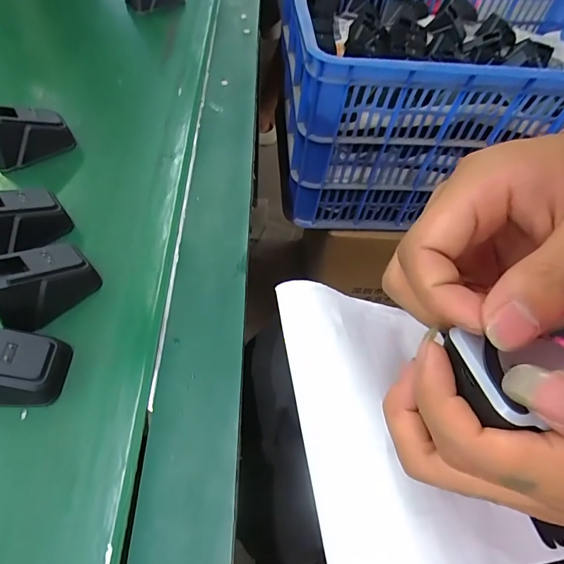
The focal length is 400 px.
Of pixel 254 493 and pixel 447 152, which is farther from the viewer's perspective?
pixel 447 152

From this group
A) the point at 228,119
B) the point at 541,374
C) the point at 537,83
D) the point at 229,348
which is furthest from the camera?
the point at 537,83

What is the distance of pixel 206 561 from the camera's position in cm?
18.4

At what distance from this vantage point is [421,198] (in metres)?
0.74

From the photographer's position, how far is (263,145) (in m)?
1.47

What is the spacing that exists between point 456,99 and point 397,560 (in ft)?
1.92

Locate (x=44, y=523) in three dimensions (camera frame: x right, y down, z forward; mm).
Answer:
(-128, 130, 197)

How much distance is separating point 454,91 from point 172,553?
2.030 ft

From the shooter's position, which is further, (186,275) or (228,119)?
(228,119)

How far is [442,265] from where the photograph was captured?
161 mm

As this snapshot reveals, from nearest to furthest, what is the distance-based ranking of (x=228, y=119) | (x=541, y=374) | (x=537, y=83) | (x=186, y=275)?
1. (x=541, y=374)
2. (x=186, y=275)
3. (x=228, y=119)
4. (x=537, y=83)

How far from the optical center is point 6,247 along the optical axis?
11.15 inches

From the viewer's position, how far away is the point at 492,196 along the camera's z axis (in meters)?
0.16

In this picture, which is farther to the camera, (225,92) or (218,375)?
(225,92)

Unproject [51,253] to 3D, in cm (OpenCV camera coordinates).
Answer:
(-15.4, -1.9, 26.2)

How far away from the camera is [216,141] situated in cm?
36.8

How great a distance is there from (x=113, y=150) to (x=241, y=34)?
2.572 ft

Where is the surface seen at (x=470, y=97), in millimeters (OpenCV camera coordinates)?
(254, -248, 587)

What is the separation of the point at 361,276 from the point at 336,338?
65.4 centimetres

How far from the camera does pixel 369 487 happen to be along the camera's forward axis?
0.20 m

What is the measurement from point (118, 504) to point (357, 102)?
561mm

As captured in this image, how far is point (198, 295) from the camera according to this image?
0.905 ft

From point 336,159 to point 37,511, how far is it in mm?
602
